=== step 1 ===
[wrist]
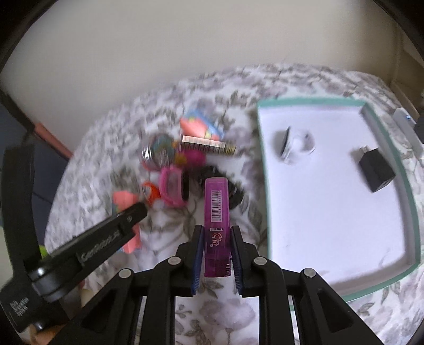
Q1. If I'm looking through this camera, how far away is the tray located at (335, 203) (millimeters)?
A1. about 166 millimeters

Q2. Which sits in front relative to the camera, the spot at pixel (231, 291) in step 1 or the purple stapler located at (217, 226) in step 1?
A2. the purple stapler located at (217, 226) in step 1

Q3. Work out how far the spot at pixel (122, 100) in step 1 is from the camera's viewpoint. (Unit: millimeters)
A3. about 569 millimeters

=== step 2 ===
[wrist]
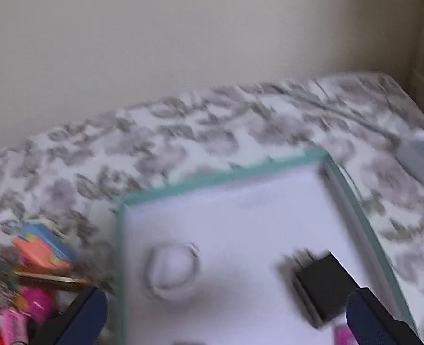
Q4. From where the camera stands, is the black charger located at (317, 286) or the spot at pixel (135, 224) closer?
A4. the black charger located at (317, 286)

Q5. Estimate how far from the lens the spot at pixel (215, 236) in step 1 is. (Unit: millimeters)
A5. about 118 millimeters

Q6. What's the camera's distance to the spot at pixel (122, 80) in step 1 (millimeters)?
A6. about 474 millimeters

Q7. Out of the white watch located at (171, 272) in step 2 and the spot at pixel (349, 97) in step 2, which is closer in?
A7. the white watch located at (171, 272) in step 2

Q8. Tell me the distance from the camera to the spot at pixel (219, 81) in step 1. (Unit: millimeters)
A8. about 367 millimeters

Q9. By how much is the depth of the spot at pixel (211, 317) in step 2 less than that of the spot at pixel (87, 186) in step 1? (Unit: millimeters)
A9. 152 millimeters

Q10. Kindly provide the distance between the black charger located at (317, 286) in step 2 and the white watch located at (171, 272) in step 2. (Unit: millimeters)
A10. about 136 millimeters

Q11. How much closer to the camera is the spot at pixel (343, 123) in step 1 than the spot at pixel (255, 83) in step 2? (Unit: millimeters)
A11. 268 millimeters

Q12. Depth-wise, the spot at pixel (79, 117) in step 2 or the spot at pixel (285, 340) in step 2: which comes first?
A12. the spot at pixel (285, 340) in step 2

